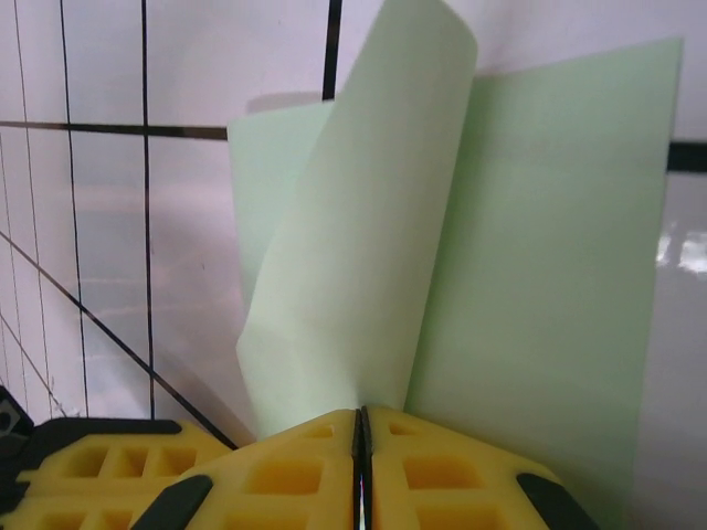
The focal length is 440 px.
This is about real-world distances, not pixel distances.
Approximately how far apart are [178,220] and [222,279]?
3.3 cm

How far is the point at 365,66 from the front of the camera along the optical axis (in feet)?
0.255

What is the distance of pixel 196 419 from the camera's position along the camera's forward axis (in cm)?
16.2

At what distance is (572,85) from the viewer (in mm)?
63

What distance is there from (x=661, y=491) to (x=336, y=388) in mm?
65

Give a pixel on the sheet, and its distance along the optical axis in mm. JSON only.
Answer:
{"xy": [354, 254], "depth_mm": 94}

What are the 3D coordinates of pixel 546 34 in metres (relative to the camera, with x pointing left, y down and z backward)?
(-0.029, -0.035, -0.064)

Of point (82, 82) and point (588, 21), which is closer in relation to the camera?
point (588, 21)

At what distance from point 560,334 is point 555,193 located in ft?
0.071

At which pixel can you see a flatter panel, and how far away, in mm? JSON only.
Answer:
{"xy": [541, 254], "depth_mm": 68}

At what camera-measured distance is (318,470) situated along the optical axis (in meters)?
0.069

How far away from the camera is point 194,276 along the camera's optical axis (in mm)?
149

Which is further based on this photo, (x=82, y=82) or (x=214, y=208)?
(x=82, y=82)

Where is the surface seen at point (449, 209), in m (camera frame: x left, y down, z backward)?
(-0.017, -0.011, -0.079)

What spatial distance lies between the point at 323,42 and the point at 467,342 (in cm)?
7.1

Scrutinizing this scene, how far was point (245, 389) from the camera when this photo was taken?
135mm

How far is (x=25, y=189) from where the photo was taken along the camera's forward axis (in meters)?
0.319

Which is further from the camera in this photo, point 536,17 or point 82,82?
point 82,82

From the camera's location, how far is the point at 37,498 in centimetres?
11.0
